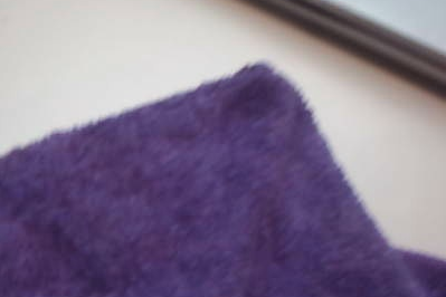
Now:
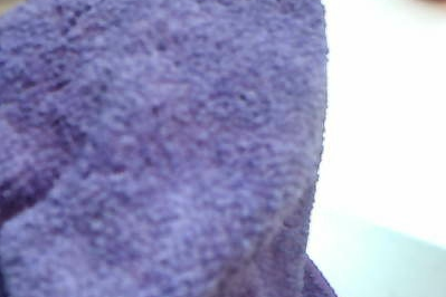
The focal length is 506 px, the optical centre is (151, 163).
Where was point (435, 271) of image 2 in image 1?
out of view
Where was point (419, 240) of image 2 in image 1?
out of view
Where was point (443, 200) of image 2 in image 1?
out of view
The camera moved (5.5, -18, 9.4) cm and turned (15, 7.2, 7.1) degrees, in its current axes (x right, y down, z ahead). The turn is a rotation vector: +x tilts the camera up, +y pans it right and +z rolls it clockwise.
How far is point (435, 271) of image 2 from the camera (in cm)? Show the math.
Match in image 1: out of view, so can't triangulate
Estimated depth ≈ 25.8 cm
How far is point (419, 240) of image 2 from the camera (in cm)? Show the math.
Match in image 1: out of view, so can't triangulate
Estimated depth ≈ 27.1 cm
